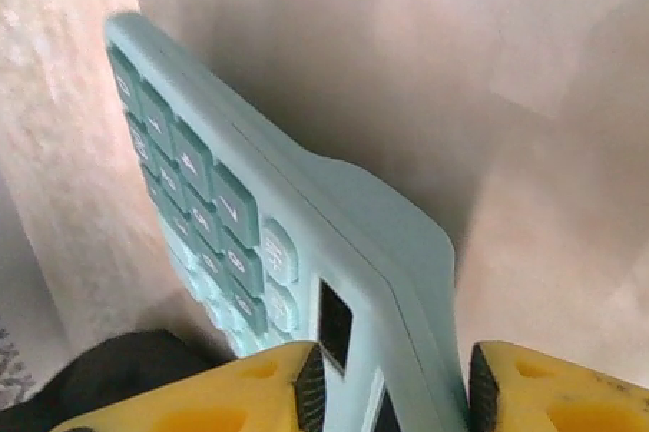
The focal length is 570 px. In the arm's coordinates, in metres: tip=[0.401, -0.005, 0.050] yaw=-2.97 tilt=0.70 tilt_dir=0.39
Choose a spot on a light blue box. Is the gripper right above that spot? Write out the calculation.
Light blue box: at (294, 236)
Where the gripper would land: (398, 368)
Offset right in the picture ≈ -0.028 m
Offset up in the picture ≈ 0.010 m
Picture right, in the arm's axes = (cos(yaw), sin(yaw)) = (cos(-2.97), sin(-2.97)) = (-0.985, -0.171)
Picture up, in the arm's axes = (-sin(yaw), cos(yaw)) = (0.171, -0.985)
Move = offset right · picture right + offset up · picture up = -0.028 · (-0.985, -0.171) + 0.010 · (0.171, -0.985) = (0.029, -0.005) m
Goal = tip + move = (0.401, -0.005) + (0.029, -0.005) = (0.430, -0.010) m
Length of the move = √(0.029² + (-0.005)²) = 0.029 m
Lined up (within 0.02 m)? 0.029 ≥ 0.02, so no
